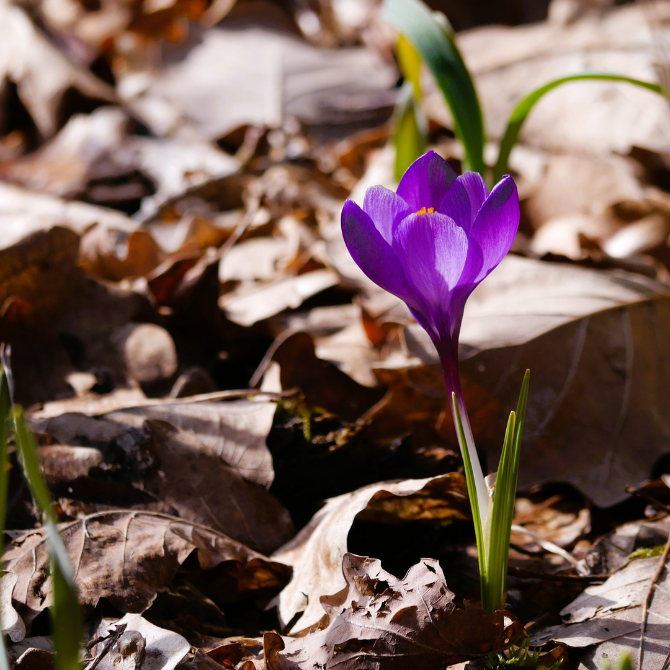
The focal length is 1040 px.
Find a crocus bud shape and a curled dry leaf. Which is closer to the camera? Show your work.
Crocus bud shape: pixel (432, 243), depth ≈ 20.5 cm
Curled dry leaf: pixel (131, 560), depth ≈ 23.7 cm
Comparison: 20.5 < 23.7
Answer: crocus bud shape
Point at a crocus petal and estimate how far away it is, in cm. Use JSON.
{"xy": [435, 268], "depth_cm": 20.8}
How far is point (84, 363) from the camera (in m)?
0.327
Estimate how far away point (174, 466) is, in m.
0.266
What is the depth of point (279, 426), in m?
0.280
